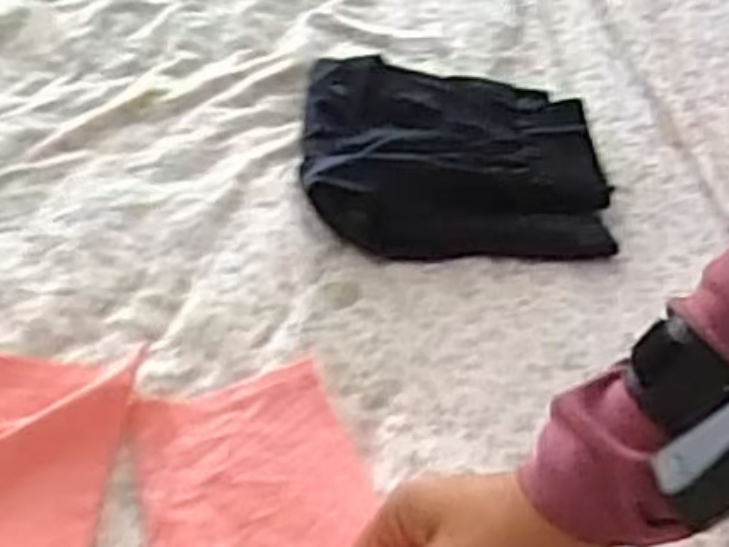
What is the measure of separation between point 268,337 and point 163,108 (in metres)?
0.304

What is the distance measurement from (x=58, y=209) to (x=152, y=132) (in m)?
0.133

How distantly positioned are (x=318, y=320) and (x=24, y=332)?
185 mm

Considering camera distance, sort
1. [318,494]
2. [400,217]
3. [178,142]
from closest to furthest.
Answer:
[318,494], [400,217], [178,142]

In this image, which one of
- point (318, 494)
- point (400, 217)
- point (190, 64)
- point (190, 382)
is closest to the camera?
point (318, 494)

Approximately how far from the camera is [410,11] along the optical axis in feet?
3.503

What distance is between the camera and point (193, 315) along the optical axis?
68.2 cm

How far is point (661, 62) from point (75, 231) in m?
0.550

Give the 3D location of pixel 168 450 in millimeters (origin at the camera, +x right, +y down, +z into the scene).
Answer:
(-112, 101, 594)

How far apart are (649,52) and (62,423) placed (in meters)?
0.651

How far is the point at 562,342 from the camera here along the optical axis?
682mm

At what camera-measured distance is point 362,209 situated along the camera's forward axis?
0.734 metres

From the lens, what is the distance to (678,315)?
418 mm

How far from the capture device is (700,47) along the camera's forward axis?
0.940 meters

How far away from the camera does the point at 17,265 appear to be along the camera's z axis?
2.307 ft

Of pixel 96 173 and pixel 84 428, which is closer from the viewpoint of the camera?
pixel 84 428

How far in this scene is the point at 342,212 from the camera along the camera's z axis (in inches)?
29.20

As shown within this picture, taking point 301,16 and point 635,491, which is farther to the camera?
point 301,16

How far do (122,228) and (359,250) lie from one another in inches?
6.77

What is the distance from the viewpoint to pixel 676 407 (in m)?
0.401

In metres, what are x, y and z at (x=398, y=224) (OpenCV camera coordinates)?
(0.024, -0.035, 0.735)

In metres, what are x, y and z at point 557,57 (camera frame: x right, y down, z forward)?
(0.189, -0.212, 1.007)

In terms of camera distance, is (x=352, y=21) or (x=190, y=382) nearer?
(x=190, y=382)
